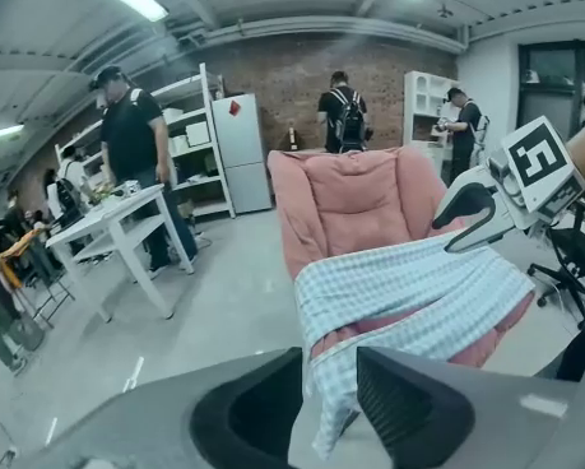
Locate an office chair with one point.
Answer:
[577,266]

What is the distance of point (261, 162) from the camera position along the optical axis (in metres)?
2.488

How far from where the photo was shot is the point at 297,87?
8.373 feet

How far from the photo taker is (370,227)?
2.238 ft

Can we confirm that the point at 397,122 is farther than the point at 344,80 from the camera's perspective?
Yes

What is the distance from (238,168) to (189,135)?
30.79 inches

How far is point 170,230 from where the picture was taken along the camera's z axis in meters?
1.481

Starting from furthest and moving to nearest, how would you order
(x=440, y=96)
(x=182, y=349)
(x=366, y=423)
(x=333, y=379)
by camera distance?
(x=440, y=96), (x=182, y=349), (x=366, y=423), (x=333, y=379)

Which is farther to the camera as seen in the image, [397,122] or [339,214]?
[397,122]

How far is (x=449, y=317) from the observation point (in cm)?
29.3

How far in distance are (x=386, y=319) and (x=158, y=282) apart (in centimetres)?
197.7

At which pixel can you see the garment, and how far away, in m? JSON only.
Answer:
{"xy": [412, 297], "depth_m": 0.365}

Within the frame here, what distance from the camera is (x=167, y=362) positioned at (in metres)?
0.916

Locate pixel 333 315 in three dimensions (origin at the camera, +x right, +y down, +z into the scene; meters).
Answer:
(0.073, 0.151, 0.332)

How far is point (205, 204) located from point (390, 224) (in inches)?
113.01

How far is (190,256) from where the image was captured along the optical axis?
183.6 centimetres

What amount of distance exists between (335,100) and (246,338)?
231.4cm

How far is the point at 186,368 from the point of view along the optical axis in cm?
87.5

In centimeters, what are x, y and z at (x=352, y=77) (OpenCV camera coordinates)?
(80.5, -243.3, 243.5)
